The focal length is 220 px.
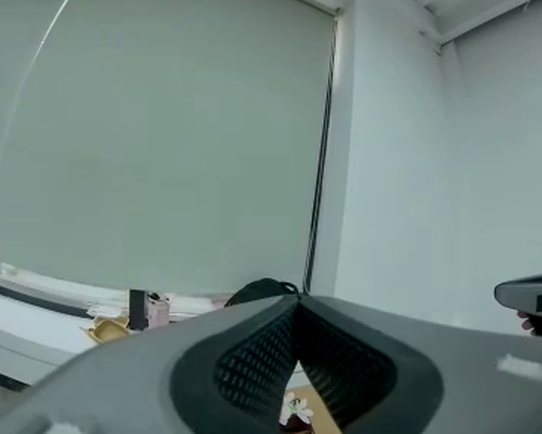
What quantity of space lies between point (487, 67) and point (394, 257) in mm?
1613

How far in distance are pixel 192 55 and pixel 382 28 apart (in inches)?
49.44

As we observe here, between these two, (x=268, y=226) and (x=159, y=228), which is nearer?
(x=159, y=228)

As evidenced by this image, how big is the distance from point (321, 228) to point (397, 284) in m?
0.58

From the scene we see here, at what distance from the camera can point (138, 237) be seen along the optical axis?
3.268 feet

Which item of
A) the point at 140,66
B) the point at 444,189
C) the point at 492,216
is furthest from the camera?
the point at 444,189

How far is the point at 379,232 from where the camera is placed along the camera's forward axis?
1139mm

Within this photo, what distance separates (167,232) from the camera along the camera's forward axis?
1037mm

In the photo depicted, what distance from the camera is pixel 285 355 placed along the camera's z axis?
0.10 metres

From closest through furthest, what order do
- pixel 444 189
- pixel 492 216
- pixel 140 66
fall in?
pixel 140 66, pixel 492 216, pixel 444 189

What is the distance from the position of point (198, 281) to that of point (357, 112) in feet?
3.94

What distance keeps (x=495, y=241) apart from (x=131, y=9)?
260.2 centimetres

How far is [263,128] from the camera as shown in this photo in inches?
44.87

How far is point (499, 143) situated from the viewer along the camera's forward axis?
1.02 m

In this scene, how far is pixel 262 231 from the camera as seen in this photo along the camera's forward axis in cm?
118.8

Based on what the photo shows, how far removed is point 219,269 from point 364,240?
75.8 cm

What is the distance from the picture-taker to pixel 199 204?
3.522ft

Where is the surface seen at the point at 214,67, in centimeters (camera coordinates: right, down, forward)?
(-31.2, -77.4, 101.8)

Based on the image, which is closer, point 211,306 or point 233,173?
point 233,173

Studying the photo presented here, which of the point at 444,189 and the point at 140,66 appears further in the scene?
the point at 444,189

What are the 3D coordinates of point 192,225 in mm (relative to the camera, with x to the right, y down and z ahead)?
(-380, 43, 1072)

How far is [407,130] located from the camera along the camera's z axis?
1180 millimetres

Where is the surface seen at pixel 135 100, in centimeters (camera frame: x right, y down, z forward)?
(-66.6, -54.2, 92.1)
